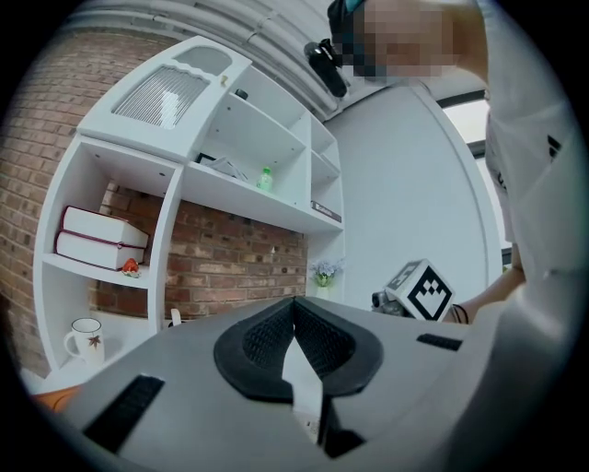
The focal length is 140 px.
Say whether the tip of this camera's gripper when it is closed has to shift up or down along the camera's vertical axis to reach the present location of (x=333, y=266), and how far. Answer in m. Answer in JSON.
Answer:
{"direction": "down", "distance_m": 0.114}

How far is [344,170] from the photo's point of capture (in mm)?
1148

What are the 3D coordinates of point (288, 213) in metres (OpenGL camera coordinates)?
(-0.013, 0.066, -0.519)

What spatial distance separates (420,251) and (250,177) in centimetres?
104.5

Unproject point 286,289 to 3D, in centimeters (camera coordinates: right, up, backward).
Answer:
(-3.0, -34.4, -77.1)

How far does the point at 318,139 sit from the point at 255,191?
748 millimetres

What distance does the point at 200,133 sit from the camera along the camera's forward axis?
256 mm

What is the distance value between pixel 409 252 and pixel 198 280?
112.9 cm

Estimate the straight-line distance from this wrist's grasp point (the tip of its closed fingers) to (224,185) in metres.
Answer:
0.339

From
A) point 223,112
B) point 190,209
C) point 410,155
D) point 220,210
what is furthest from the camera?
point 410,155

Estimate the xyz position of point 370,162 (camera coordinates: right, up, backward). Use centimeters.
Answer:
(64.5, 56.0, -98.6)

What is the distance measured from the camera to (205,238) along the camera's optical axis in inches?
20.43

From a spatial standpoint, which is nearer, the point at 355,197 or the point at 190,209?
the point at 190,209

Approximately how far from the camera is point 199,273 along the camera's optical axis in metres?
0.482

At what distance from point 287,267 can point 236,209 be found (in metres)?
0.457

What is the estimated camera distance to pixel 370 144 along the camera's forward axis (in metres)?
1.003

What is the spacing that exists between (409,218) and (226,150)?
1106 mm

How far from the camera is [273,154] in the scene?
24.61 inches

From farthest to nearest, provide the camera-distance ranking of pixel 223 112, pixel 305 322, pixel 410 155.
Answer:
pixel 410 155, pixel 223 112, pixel 305 322

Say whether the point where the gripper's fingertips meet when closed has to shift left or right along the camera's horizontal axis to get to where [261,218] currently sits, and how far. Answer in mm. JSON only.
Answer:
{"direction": "left", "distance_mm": 137}

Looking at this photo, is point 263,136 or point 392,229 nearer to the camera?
point 263,136

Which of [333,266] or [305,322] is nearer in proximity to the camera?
[305,322]

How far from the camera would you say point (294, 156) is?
2.022 feet

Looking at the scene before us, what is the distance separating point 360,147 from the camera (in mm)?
1070

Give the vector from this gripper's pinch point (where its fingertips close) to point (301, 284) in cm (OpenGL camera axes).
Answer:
(5.3, -29.1, -74.7)

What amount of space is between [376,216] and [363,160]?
512mm

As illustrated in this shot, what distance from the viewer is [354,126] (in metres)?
1.138
